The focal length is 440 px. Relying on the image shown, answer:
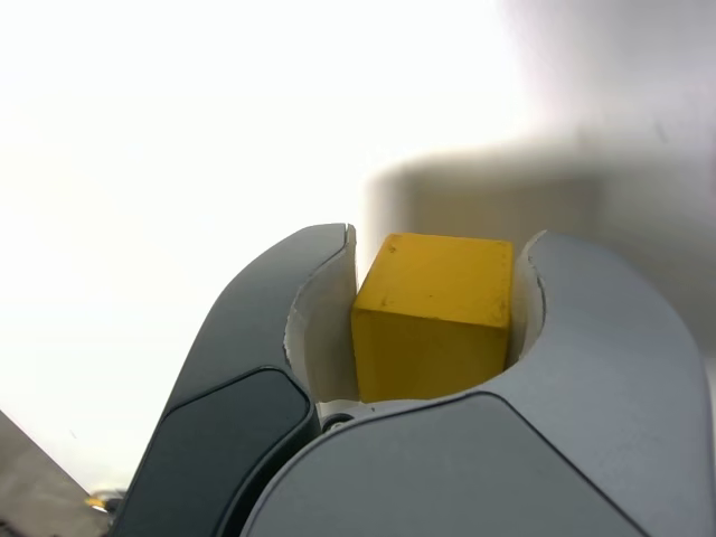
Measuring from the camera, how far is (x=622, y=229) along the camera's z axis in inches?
5.95

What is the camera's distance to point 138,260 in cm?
24.4

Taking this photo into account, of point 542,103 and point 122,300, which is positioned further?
point 122,300

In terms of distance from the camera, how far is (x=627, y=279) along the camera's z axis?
7.9 cm

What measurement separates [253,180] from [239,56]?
49mm

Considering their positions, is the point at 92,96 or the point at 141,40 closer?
the point at 141,40

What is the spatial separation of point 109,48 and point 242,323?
15.6 centimetres

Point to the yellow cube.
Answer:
(435, 313)

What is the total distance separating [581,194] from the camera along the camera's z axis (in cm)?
14.8

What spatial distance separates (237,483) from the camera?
5.9cm

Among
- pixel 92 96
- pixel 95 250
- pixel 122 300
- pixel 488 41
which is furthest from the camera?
pixel 122 300

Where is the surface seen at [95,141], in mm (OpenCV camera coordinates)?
(-123, -60, 205)

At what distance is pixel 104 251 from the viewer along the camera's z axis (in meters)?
0.248

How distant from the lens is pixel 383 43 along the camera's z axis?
141 mm

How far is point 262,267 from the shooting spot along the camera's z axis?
0.098 m

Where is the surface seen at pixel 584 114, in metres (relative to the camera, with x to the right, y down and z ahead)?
(0.072, -0.048, 0.135)

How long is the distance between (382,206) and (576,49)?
0.082 metres

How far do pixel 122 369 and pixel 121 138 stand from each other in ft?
0.625
